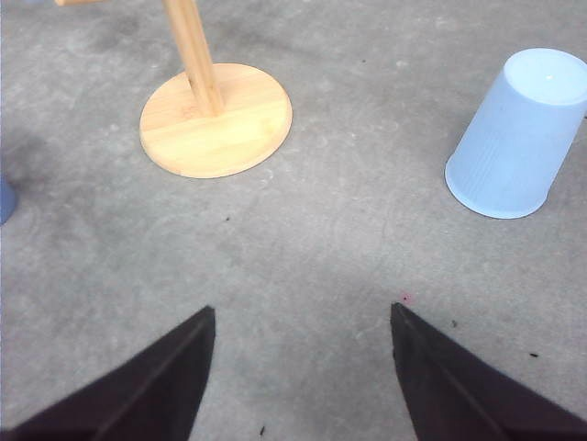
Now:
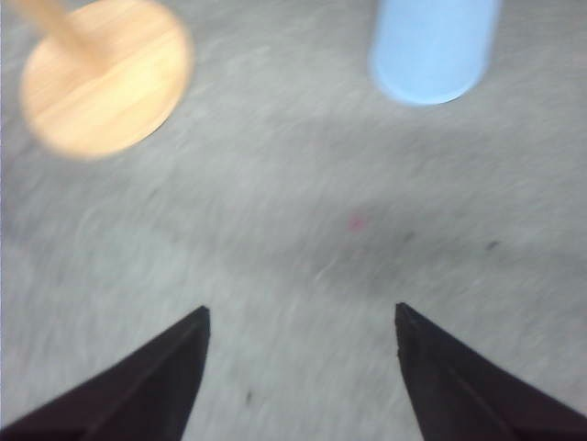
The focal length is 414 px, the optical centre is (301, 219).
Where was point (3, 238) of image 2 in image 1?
[77, 218]
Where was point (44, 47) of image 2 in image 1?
[173, 82]
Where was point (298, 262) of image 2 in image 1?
[342, 316]
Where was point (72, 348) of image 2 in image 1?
[104, 334]
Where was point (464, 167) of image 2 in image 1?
[515, 277]
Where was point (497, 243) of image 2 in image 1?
[538, 355]
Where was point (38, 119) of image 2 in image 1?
[146, 134]
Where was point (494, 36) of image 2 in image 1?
[556, 179]
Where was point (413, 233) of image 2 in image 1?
[457, 322]
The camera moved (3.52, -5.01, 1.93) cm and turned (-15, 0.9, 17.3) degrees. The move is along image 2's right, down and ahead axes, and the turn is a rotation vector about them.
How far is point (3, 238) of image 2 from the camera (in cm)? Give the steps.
In image 1: (77, 218)
Lens distortion: small
Without the rotation = (77, 218) rotated by (15, -0.9, -17.3) degrees = (59, 179)
Shift in y = 179 - 238 = -59 px
Pixels from centre = 179 - 219 = -40 px
Depth = (focal length * move down - pixels from centre * move ahead) / shift = (414 * (-5.01) - (-40) * 1.93) / (-59) = (-2074.14 - (-77.2)) / (-59) = -1996.94 / (-59) = 33.8 cm
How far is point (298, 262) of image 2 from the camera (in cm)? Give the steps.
In image 1: (342, 316)
Lens distortion: small
Without the rotation = (342, 316) rotated by (15, -0.9, -17.3) degrees = (345, 192)
Shift in y = 192 - 262 = -70 px
Pixels from centre = 192 - 219 = -27 px
Depth = (focal length * move down - pixels from centre * move ahead) / shift = (414 * (-5.01) - (-27) * 1.93) / (-70) = (-2074.14 - (-52.11)) / (-70) = -2022.03 / (-70) = 28.9 cm
